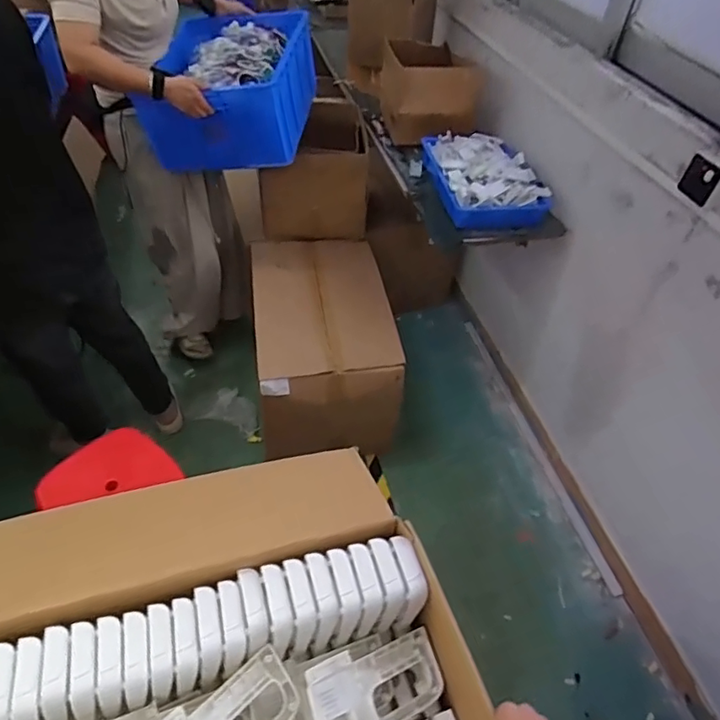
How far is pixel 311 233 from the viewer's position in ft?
6.769

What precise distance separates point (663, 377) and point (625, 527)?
1.608 ft

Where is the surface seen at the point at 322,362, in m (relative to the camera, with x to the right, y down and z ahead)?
(-0.114, 0.006, 1.631)

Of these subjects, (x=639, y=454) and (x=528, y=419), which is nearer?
(x=639, y=454)

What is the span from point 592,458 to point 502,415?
414 mm

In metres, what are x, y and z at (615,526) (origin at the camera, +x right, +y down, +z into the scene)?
(0.794, 0.516, 1.661)

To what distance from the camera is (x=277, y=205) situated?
6.587 feet

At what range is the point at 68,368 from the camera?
151.1 cm

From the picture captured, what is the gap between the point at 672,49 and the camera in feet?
4.697

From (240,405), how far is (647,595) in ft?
4.843

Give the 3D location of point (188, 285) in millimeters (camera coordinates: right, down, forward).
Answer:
(-650, -283, 2030)

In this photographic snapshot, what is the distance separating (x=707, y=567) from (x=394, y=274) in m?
1.504

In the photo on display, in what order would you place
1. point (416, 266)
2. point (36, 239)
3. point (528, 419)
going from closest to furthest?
point (36, 239), point (528, 419), point (416, 266)

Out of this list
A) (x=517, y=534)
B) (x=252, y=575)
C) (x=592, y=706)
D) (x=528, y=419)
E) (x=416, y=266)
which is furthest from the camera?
(x=416, y=266)

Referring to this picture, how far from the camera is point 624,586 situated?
1623mm

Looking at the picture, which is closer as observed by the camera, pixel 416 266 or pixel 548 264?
pixel 548 264

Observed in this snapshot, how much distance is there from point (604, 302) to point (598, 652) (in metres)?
1.028

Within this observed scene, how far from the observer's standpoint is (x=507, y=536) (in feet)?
5.879

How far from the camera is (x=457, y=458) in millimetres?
1993

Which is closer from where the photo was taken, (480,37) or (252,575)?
(252,575)

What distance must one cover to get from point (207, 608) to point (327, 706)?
0.643 feet

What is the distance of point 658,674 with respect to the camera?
4.954ft

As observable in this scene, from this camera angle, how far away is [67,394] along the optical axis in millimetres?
1541
